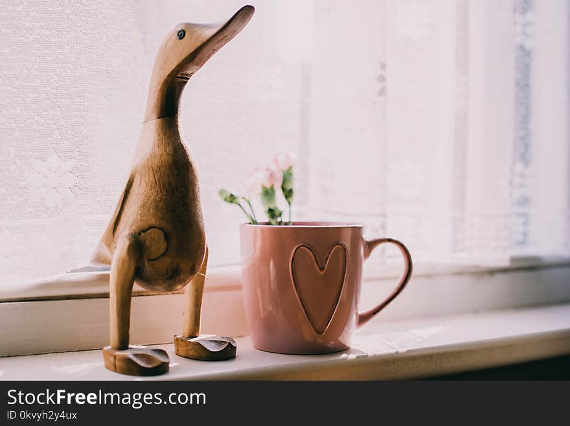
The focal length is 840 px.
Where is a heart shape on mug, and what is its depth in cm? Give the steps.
Location: (319, 283)
Edge pixels: (314, 250), (318, 334)
Apparent size = √((318 − 314)² + (334 − 250)²) = 84 px
Real size ≈ 6.1 cm
Depth = focal length × real size / apparent size = 840 × 6.1 / 84 = 61.0 cm
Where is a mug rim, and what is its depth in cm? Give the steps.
Location: (307, 224)
Edge pixels: (241, 225), (361, 224)
Apparent size = √((361 − 241)² + (225 − 224)²) = 120 px
Real size ≈ 9.5 cm
Depth = focal length × real size / apparent size = 840 × 9.5 / 120 = 66.5 cm
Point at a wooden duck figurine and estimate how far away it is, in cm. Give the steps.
Location: (162, 205)
Edge pixels: (136, 374), (191, 24)
Apparent size = √((191 − 136)² + (374 − 24)²) = 354 px
Real size ≈ 23.4 cm
Depth = focal length × real size / apparent size = 840 × 23.4 / 354 = 55.5 cm
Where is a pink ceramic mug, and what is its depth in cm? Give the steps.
Location: (307, 284)
Edge pixels: (245, 307), (406, 249)
Apparent size = √((406 − 245)² + (307 − 249)²) = 171 px
Real size ≈ 12.5 cm
Depth = focal length × real size / apparent size = 840 × 12.5 / 171 = 61.4 cm
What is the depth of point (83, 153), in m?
0.61
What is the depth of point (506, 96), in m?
0.79
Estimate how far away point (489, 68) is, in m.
0.78
